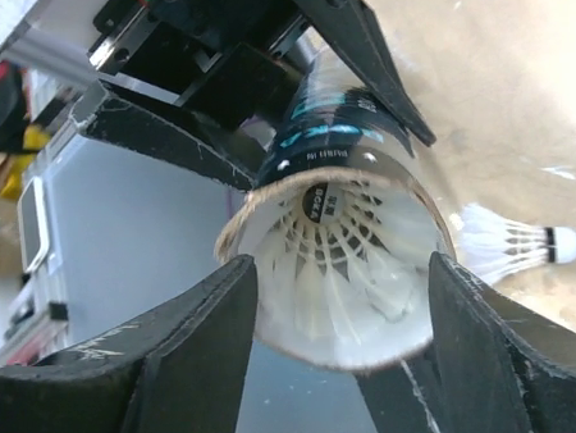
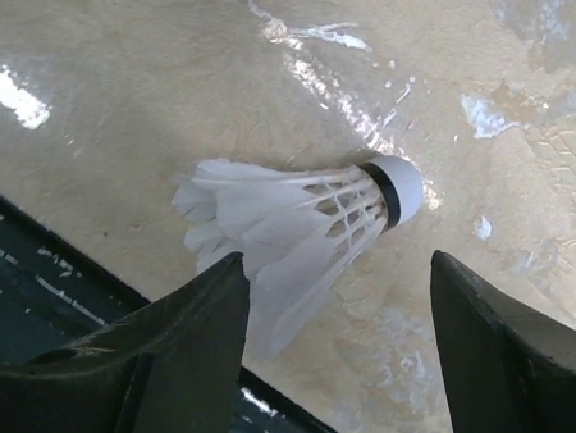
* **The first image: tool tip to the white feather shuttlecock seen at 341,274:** 0.021 metres
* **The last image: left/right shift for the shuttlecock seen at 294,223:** Left 0.013 metres
